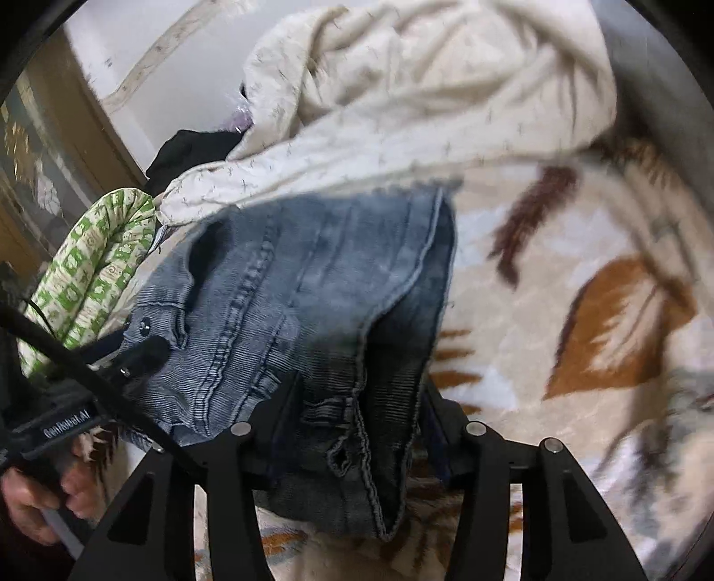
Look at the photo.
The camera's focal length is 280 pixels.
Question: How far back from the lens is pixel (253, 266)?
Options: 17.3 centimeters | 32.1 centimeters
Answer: 17.3 centimeters

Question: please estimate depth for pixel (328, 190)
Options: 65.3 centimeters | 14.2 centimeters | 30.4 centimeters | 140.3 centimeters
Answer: 30.4 centimeters

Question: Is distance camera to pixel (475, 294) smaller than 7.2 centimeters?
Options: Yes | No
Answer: No

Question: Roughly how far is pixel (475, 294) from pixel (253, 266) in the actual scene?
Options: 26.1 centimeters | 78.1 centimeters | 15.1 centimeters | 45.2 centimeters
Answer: 15.1 centimeters

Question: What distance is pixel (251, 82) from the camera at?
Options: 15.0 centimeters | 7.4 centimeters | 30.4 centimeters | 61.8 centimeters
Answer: 30.4 centimeters

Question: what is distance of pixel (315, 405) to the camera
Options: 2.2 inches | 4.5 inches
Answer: 4.5 inches

